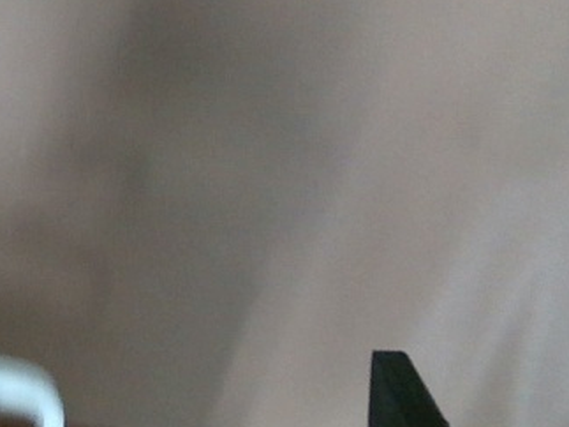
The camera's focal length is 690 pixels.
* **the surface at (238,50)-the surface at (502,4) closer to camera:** the surface at (238,50)
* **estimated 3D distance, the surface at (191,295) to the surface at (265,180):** 3 inches
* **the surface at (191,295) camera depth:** 16 inches
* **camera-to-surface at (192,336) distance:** 16 inches
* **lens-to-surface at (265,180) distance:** 16 inches
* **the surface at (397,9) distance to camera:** 16 inches
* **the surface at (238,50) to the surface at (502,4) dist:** 7 inches
